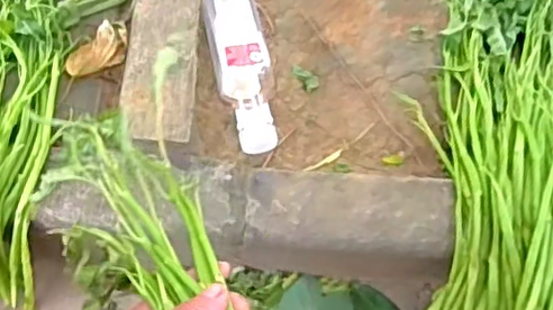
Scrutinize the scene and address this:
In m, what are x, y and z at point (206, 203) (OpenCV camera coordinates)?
(-0.076, 0.052, 0.703)

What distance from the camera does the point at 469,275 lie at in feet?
2.274

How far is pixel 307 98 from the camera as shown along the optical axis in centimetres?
79.8

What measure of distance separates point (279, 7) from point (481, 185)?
32.8 cm

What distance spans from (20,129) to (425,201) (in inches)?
17.50

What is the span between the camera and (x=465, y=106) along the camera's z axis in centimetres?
78.2

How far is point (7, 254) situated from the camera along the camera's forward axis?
27.39 inches

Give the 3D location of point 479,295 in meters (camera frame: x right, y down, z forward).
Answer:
(0.195, 0.139, 0.690)

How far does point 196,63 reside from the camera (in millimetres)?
768

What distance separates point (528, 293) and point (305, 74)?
335 mm

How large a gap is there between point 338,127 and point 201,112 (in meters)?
0.160

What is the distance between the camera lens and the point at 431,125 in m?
0.799

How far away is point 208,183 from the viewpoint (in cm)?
71.3

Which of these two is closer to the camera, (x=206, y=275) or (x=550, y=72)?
(x=206, y=275)

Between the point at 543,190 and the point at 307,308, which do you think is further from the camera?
the point at 307,308

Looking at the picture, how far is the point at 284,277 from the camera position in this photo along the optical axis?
78.4cm

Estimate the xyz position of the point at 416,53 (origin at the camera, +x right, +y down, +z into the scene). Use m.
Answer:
(0.162, -0.121, 0.828)

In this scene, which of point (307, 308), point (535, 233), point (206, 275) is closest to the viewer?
point (206, 275)

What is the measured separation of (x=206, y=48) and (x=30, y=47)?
21.1 centimetres

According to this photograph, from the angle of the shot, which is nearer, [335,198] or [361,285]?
[335,198]

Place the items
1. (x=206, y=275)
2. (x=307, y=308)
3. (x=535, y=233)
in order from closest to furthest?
1. (x=206, y=275)
2. (x=535, y=233)
3. (x=307, y=308)

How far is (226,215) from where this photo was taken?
27.50 inches

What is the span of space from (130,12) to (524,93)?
1.503 ft
